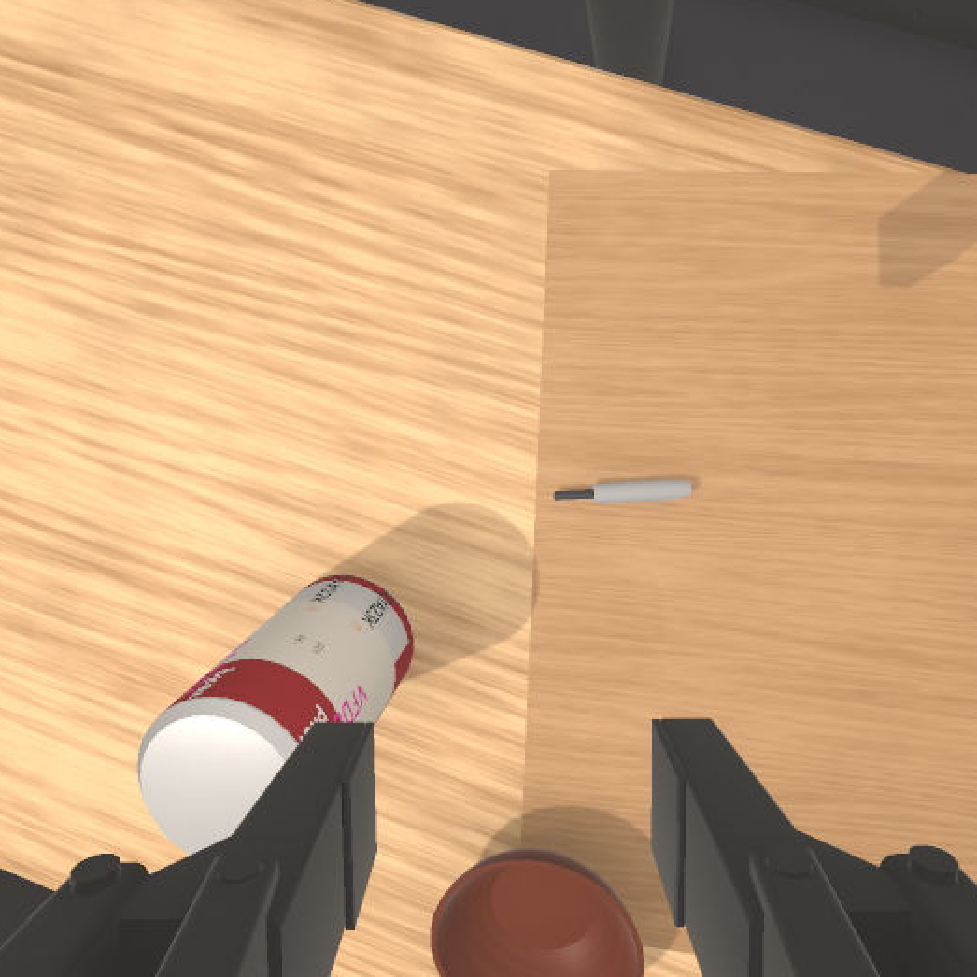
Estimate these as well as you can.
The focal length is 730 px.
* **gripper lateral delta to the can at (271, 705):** 81 millimeters to the left.
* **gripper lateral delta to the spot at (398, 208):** 49 millimeters to the left.
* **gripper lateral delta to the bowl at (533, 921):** 12 millimeters to the right.
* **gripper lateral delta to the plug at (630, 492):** 52 millimeters to the right.
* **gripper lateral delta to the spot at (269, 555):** 120 millimeters to the left.
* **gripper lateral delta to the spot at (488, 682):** 11 millimeters to the left.
